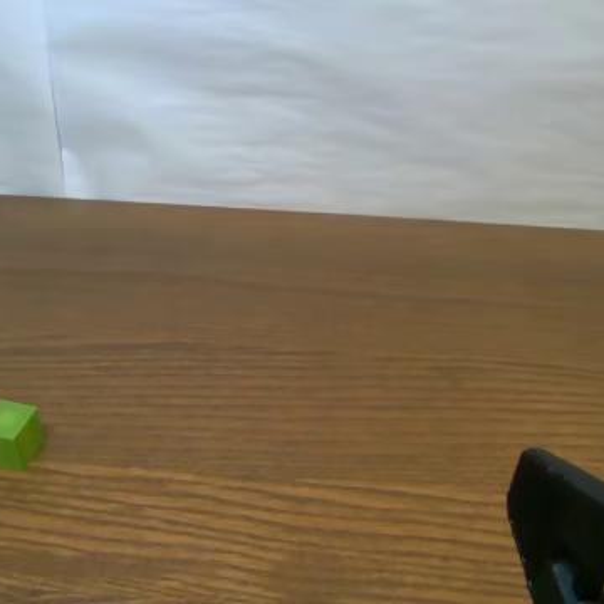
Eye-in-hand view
The green cube: nearer than 100 mm to the end effector's fingertips? True or false?
False

